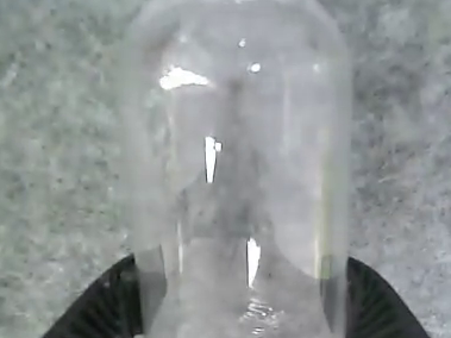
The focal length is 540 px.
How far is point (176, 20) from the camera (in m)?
0.113
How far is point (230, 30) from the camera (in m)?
0.114
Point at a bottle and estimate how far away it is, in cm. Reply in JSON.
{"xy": [235, 82], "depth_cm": 11.6}
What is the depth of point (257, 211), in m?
0.123
